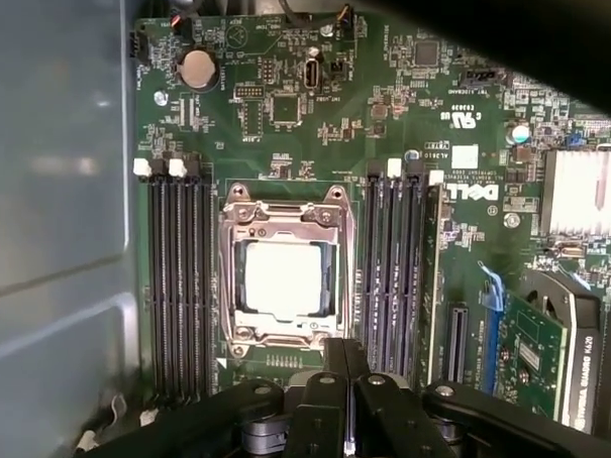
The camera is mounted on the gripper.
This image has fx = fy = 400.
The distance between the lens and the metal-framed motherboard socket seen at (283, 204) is 21.9 cm.
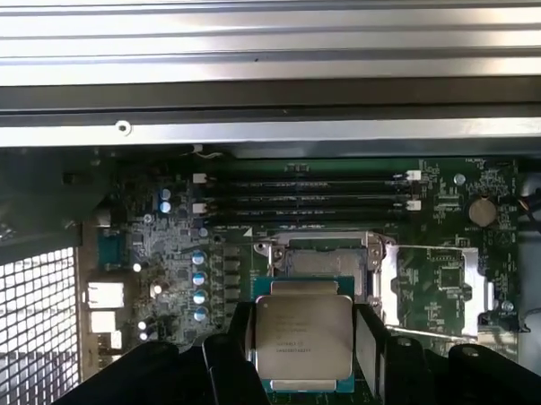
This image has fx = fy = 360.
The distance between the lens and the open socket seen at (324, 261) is 25.5 cm.
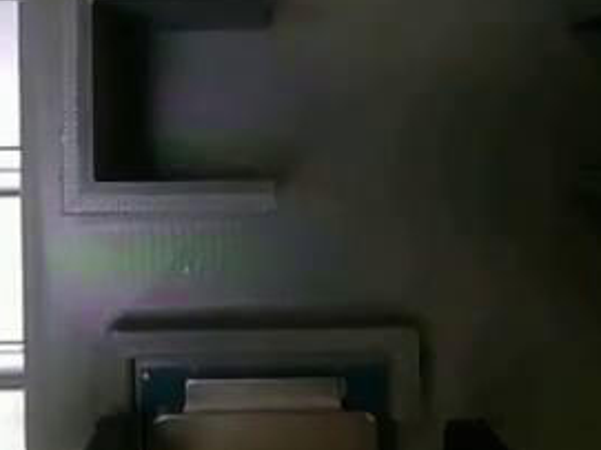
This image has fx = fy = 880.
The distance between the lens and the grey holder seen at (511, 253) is 17.7 cm.
